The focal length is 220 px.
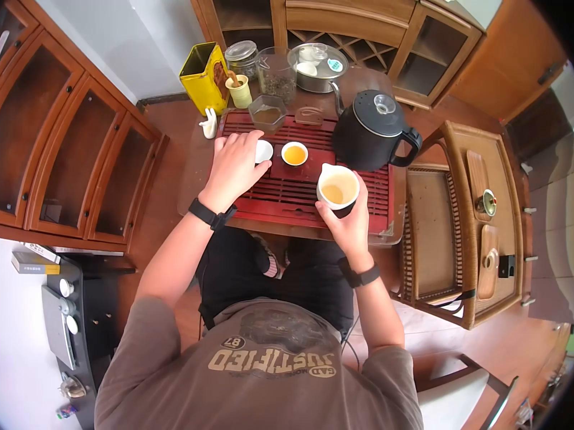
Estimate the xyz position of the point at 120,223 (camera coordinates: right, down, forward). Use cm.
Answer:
(-99.3, 4.9, 105.7)

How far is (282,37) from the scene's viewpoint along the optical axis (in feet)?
2.95

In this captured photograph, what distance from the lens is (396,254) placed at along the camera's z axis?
1005mm

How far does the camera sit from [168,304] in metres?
0.32

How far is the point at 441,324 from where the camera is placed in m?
1.04

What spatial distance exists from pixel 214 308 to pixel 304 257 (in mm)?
291

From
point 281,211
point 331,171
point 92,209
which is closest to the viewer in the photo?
point 331,171

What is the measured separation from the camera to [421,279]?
1.00 meters

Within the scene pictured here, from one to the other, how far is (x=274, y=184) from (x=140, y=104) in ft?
5.38

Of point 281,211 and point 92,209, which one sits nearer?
point 281,211

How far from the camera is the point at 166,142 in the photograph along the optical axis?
1.33m

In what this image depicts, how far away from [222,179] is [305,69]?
16.50 inches

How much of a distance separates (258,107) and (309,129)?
0.14 metres

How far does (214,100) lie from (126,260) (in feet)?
3.90

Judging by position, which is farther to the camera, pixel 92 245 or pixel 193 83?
pixel 92 245

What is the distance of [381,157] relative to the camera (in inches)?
17.01

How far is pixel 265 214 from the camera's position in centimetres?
46.6

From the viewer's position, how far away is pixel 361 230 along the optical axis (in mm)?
392

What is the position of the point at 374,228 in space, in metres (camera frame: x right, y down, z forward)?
(0.190, 0.029, 0.455)

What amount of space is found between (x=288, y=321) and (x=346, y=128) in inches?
15.96

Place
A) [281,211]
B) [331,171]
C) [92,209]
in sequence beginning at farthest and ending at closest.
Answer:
[92,209] > [281,211] > [331,171]

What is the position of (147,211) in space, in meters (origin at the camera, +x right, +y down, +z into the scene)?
(-0.909, -0.025, 1.242)
